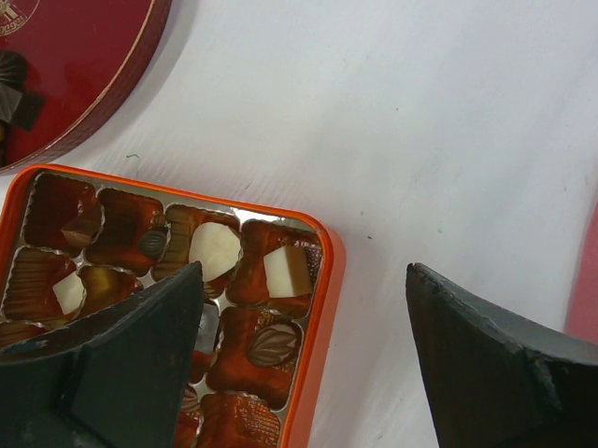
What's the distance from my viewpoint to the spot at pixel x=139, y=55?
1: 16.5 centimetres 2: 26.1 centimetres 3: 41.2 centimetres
2
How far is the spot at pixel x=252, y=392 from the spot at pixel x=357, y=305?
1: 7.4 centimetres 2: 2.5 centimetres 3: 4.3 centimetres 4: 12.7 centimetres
1
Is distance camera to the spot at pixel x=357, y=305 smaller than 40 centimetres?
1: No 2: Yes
2
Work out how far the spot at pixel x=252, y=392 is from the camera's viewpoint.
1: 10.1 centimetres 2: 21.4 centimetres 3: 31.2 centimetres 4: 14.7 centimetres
2
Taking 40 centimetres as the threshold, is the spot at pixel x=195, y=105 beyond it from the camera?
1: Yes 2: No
2
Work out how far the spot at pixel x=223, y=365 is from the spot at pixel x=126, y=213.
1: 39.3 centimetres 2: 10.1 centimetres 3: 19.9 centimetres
2
